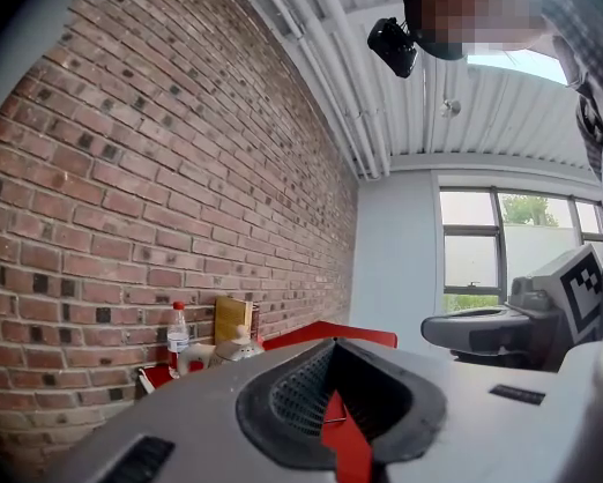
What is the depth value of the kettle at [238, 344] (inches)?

~11.4 inches

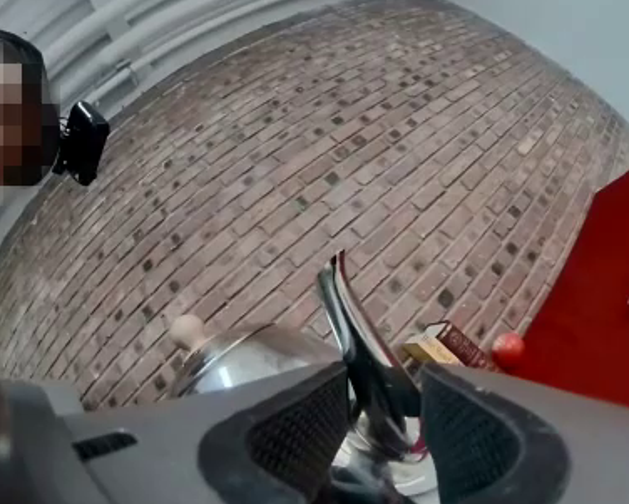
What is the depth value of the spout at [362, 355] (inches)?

~4.1 inches

